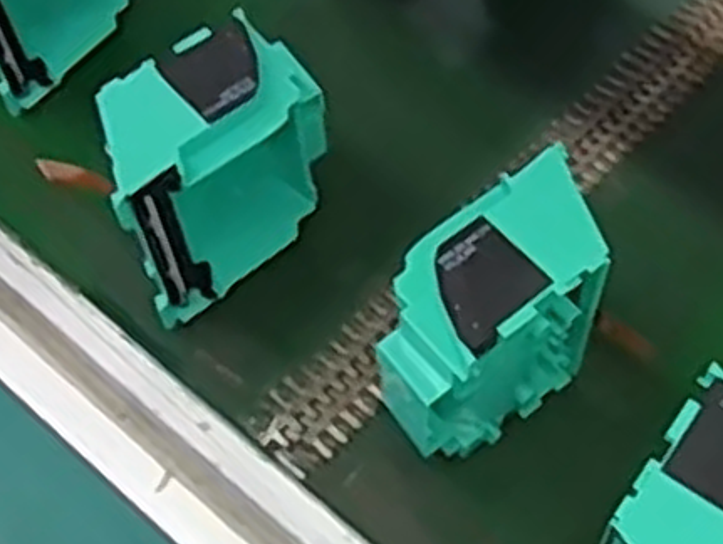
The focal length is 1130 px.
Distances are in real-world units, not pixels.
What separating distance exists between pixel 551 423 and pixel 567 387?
0.59 inches

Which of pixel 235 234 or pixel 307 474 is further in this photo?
pixel 235 234

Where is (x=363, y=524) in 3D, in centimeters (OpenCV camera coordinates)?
(0.1, 7.7, 34.5)

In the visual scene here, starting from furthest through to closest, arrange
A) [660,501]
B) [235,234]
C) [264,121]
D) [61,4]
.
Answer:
1. [61,4]
2. [235,234]
3. [264,121]
4. [660,501]

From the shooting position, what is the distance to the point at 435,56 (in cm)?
44.9

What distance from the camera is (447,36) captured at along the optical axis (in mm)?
460

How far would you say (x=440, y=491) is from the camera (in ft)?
1.14

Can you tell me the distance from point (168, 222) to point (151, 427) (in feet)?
0.21

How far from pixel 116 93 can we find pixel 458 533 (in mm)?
169

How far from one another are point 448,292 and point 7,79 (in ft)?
0.70

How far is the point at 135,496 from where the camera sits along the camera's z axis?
356 mm

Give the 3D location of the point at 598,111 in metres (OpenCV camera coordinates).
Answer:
(0.090, -0.061, 0.425)

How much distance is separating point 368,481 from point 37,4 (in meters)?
0.24

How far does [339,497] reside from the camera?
35.2 centimetres

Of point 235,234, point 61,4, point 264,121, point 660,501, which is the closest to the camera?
point 660,501

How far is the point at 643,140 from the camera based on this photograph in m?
0.42

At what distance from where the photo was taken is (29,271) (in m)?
0.40

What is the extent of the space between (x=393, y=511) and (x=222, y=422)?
0.06 m

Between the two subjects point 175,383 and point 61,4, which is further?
point 61,4

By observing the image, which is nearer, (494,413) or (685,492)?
(685,492)

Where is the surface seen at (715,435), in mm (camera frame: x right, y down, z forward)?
(89, 41, 277)

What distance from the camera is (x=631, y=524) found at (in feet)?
0.88

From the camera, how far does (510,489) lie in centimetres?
34.7
